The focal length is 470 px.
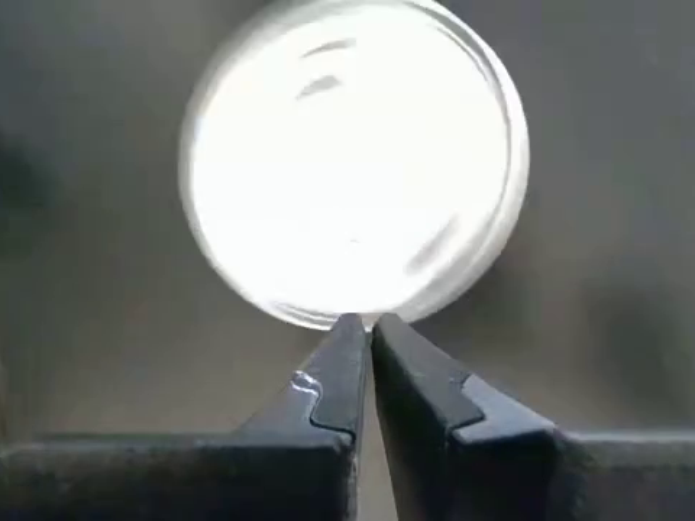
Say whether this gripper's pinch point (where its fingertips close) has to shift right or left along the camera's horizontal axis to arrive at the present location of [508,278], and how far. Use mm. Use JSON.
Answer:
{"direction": "right", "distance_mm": 42}

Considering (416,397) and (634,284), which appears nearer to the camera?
(416,397)

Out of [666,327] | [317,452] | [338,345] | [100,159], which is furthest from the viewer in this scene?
[100,159]

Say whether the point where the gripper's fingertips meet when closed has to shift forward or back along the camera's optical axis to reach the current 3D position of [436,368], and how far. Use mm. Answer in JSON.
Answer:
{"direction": "back", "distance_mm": 32}

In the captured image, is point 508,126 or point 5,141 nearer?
point 508,126

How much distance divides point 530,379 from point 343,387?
0.09 meters

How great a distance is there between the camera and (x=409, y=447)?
2.98 inches

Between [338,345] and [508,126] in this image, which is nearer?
[338,345]

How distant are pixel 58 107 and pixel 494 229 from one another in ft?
0.58

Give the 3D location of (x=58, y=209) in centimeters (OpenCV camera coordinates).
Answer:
(-11.8, -2.1, 18.6)

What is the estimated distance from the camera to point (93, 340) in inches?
7.19

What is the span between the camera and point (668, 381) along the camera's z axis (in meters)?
0.13

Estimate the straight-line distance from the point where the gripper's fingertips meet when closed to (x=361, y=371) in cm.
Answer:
3.3

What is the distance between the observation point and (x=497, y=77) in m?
0.14

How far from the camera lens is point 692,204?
0.13 meters

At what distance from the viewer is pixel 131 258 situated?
178 millimetres

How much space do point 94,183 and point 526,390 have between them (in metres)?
0.17

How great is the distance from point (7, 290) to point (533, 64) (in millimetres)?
216

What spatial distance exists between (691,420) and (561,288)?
4.9cm

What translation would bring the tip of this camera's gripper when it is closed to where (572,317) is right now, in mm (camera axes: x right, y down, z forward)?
(60, -2, 31)

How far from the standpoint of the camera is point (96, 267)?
7.19 inches

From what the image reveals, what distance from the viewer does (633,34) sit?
0.13 metres

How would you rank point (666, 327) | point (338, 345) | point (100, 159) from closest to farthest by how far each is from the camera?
point (338, 345) → point (666, 327) → point (100, 159)

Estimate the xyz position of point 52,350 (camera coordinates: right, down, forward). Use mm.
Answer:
(-121, 37, 187)

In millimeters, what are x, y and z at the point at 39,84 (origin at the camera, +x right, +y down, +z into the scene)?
(-128, -73, 189)

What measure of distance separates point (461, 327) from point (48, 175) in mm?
172

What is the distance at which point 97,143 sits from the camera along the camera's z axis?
0.18 metres
